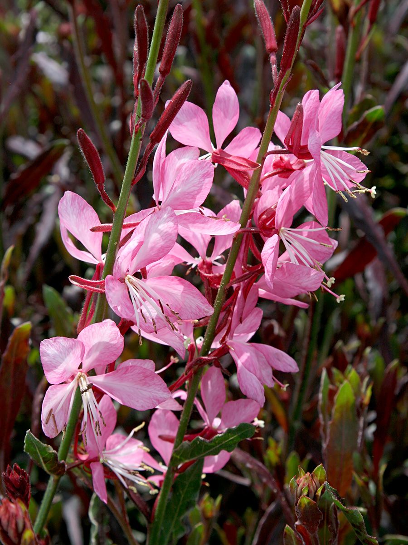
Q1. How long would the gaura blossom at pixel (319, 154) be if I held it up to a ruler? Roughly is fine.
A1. roughly 1 inch

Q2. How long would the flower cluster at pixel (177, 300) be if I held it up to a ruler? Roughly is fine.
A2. roughly 4 inches

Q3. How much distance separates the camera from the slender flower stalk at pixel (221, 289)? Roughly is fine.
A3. roughly 8 inches

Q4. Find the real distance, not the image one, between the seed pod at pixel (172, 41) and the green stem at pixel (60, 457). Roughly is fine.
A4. roughly 4 inches

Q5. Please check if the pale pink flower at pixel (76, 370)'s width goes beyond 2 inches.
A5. nope

